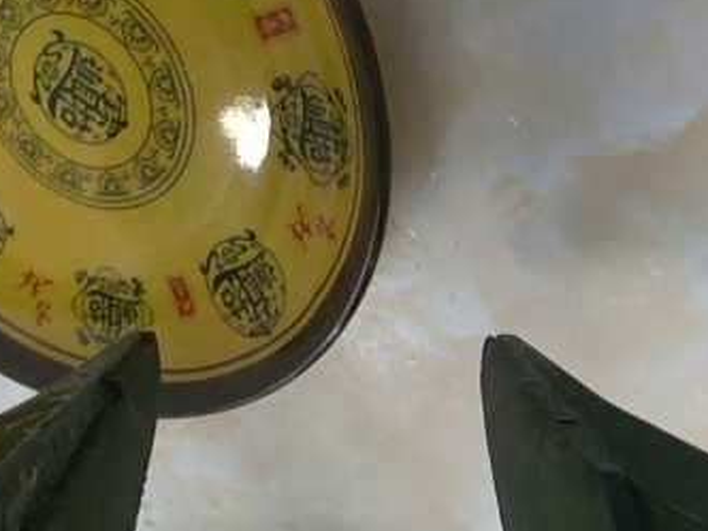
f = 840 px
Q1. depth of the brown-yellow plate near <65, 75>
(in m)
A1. The distance from the camera to the brown-yellow plate near <65, 75> is 0.175 m.

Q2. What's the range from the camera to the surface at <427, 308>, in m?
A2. In camera coordinates, the surface at <427, 308> has a depth of 0.179 m.

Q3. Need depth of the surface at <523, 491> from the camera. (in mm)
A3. The surface at <523, 491> is at a depth of 118 mm.

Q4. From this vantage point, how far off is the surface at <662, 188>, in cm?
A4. The camera sees the surface at <662, 188> at a depth of 14.9 cm.

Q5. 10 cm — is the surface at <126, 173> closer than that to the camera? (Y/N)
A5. N

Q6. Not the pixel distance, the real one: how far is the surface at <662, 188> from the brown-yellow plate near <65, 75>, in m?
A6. The brown-yellow plate near <65, 75> lies at a distance from the surface at <662, 188> of about 0.122 m.

